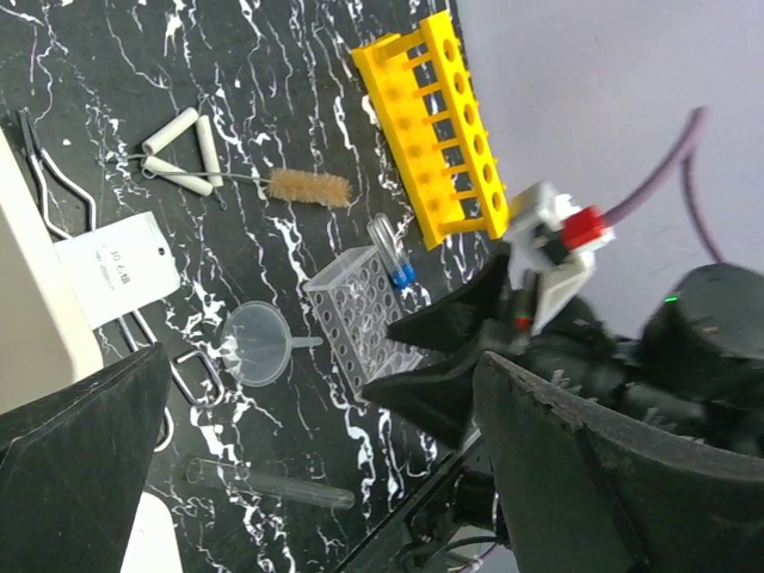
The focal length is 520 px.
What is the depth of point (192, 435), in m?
0.38
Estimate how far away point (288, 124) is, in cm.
46.5
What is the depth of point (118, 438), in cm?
11.3
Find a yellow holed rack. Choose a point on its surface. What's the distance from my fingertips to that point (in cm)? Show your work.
Where the fingertips would meet: pixel (316, 353), depth ≈ 14.9 cm
Yellow holed rack: pixel (384, 62), depth ≈ 54.3 cm
Forward = object depth - fingertip depth = 54.3 - 14.9 = 39.4 cm
Right of the fingertips ≈ 6.6 cm
Down from the fingertips ≈ -25.9 cm
Straight-line distance = sqrt(forward^2 + right^2 + down^2) = sqrt(39.4^2 + 6.6^2 + (-25.9)^2) = 47.6 cm
